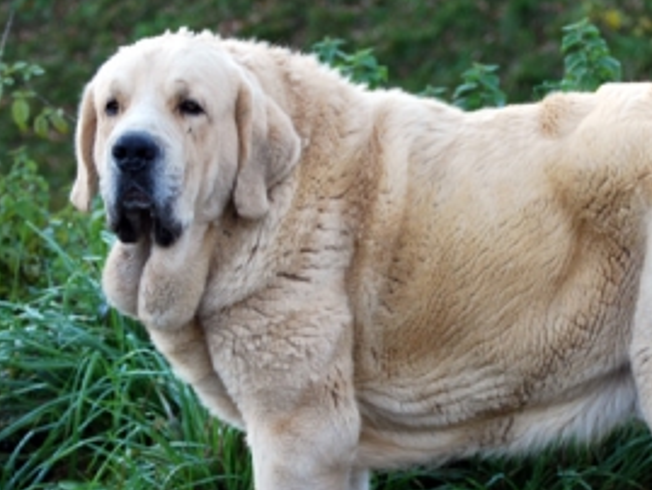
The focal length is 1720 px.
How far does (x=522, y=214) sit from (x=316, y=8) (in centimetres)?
864

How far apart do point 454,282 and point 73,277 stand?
182cm

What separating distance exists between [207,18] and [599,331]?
9036mm

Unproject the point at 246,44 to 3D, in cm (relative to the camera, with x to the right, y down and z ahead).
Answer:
(-24, -59, 520)

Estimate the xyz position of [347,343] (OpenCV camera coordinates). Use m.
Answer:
(0.06, 0.28, 4.98)

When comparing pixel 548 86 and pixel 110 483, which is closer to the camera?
pixel 110 483

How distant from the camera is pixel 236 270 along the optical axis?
4.96m

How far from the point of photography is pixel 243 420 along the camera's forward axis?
16.8 ft

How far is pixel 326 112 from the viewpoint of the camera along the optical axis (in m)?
5.14

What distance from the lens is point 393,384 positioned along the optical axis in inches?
200

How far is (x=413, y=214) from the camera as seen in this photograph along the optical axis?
5057 millimetres

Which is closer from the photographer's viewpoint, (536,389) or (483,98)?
(536,389)

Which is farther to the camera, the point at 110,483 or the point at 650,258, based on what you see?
the point at 110,483

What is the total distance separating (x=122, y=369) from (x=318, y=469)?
1219mm

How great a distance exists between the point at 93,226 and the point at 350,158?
180 centimetres

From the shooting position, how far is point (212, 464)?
552 cm

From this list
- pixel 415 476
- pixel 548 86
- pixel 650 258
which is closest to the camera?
pixel 650 258

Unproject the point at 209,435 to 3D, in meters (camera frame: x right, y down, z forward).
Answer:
(-0.38, 0.62, 5.60)

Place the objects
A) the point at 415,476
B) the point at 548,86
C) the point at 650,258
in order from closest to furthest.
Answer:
the point at 650,258 < the point at 415,476 < the point at 548,86

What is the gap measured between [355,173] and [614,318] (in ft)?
2.87

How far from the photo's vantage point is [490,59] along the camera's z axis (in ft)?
41.5

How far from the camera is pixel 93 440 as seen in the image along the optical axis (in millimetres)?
5763

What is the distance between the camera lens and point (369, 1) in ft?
44.1
